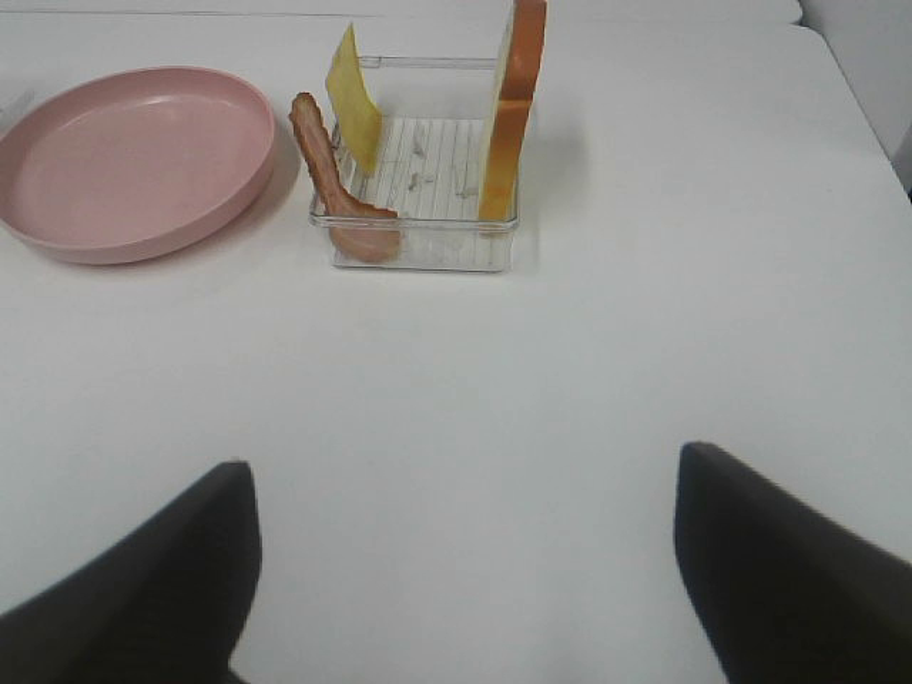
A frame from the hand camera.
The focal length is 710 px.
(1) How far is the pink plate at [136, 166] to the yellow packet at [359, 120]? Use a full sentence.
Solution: The estimated distance from the yellow packet at [359, 120] to the pink plate at [136, 166] is 17.4 centimetres.
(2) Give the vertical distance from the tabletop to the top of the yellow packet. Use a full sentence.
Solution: Measured up from the tabletop, the highest point of the yellow packet is at 7.2 centimetres.
